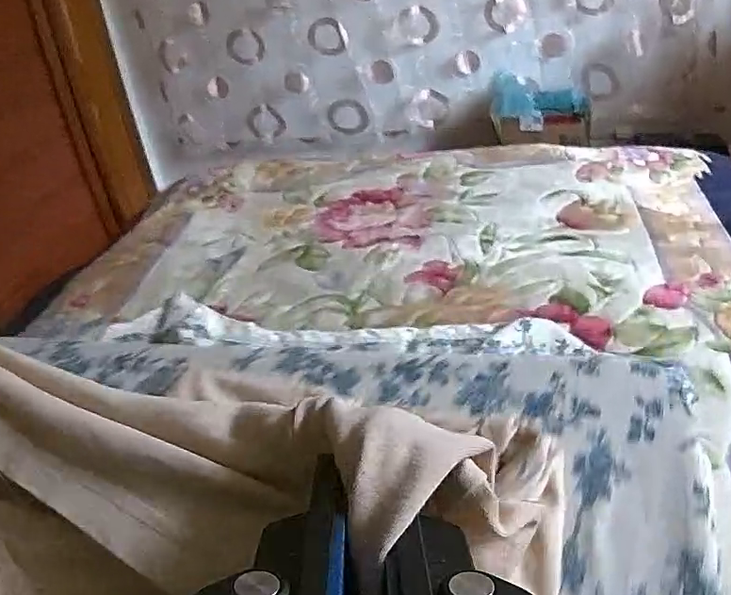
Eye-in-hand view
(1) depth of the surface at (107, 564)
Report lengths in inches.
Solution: 6.0
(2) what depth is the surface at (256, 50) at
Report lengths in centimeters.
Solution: 202.2
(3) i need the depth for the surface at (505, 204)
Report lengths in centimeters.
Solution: 118.6
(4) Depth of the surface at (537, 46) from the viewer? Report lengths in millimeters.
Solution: 1826
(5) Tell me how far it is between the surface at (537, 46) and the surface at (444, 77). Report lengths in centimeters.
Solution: 35.0
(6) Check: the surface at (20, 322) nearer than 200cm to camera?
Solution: Yes
